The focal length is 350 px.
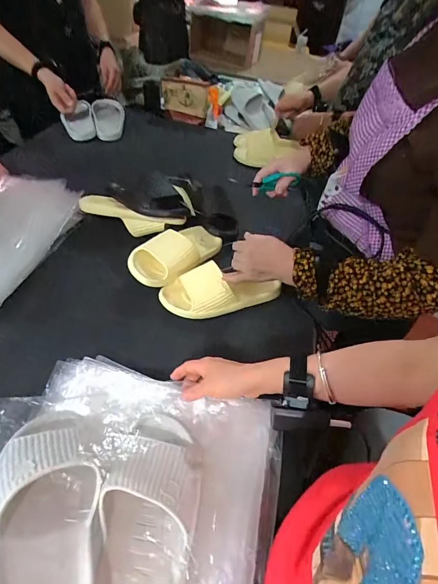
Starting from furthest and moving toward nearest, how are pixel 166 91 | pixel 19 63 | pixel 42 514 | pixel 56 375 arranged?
pixel 166 91
pixel 19 63
pixel 56 375
pixel 42 514

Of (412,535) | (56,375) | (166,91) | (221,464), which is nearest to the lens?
(412,535)

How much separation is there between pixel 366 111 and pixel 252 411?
522mm

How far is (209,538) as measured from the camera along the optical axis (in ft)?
1.29

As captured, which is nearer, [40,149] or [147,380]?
[147,380]

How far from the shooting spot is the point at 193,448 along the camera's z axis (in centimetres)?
47.2

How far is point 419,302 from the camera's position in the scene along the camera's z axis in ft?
1.72

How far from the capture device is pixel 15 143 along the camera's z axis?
1495 millimetres

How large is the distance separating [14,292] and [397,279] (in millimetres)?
630

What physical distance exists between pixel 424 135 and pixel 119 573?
2.190 ft

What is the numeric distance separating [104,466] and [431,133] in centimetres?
61.2

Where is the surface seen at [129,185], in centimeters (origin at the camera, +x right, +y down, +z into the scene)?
(-37.2, -44.1, 146.7)

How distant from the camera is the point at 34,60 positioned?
3.572ft

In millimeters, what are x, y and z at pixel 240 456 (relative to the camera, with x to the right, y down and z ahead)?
(29, 218, 470)

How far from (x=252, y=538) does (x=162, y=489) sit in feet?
0.38

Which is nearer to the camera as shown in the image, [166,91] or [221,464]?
[221,464]

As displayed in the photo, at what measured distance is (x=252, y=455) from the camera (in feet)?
1.54

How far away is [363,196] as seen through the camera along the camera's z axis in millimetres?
601

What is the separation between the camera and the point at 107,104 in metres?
1.33

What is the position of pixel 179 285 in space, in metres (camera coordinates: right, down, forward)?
(-0.078, -0.013, 0.695)

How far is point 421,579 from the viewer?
0.15 m

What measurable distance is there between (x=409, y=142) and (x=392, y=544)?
1.699 ft
